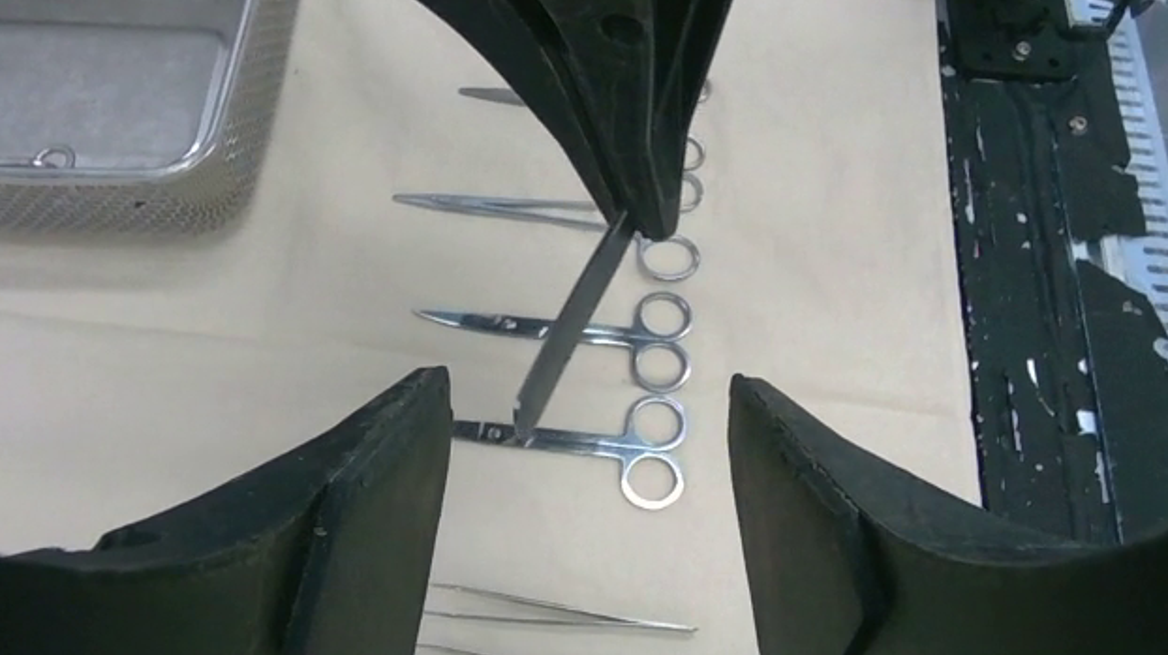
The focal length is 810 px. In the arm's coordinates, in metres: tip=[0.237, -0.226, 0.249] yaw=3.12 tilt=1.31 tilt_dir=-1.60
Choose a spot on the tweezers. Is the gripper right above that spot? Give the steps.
Tweezers: at (586, 618)
Going straight down, the gripper lands at: (589, 555)
Gap right in the image: about -0.001 m
Gap up in the image: about -0.026 m
Image right, in the arm's axes = (cos(yaw), sin(yaw)) = (cos(3.12), sin(3.12)) = (-1.000, 0.022)
Image up, in the arm's axes = (-sin(yaw), cos(yaw)) = (-0.022, -1.000)
Move = gap right * image right + gap up * image up = -0.001 * (-1.000, 0.022) + (-0.026) * (-0.022, -1.000) = (0.002, 0.026) m
Target = tip + move = (0.237, -0.226) + (0.002, 0.026) = (0.239, -0.200) m
Length of the move = sqrt(0.002^2 + 0.026^2) = 0.026 m
Lined up (within 0.02 m)? 0.026 >= 0.02, so no
